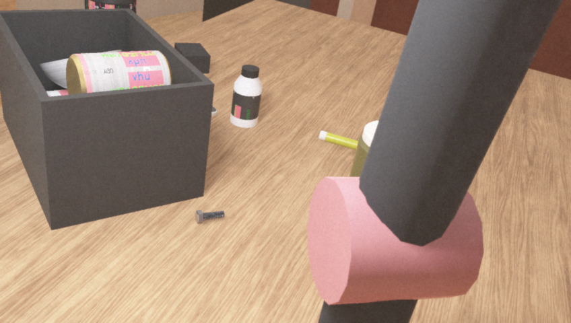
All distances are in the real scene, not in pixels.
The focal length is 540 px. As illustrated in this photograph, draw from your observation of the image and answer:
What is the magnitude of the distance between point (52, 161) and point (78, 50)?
310 mm

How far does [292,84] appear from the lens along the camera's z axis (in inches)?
45.21

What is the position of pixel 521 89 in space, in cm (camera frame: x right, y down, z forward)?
(59.2, -18.2, 135.7)

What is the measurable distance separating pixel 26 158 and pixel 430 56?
23.31 inches

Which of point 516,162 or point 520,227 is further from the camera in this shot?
point 516,162

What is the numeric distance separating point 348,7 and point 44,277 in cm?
249.0

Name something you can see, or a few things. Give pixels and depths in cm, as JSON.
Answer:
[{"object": "bolt", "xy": [208, 215], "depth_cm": 70.0}, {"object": "marker", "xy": [338, 140], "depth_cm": 93.6}, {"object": "bottle", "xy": [246, 97], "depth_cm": 91.7}, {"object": "box", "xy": [195, 55], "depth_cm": 109.4}]

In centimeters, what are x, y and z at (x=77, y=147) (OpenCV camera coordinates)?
(-23.4, -1.6, 60.8)

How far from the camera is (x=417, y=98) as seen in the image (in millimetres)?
317

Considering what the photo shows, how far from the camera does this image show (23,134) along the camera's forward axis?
701 millimetres

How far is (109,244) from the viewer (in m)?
0.640

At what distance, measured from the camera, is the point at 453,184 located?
341 mm

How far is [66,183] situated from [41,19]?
308 millimetres

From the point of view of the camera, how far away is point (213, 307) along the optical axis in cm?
58.2

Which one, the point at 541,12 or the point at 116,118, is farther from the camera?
the point at 116,118

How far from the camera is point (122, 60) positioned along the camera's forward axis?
0.637 metres

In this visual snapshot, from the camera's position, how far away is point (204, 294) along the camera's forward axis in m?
0.596

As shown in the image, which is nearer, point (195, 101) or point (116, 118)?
point (116, 118)
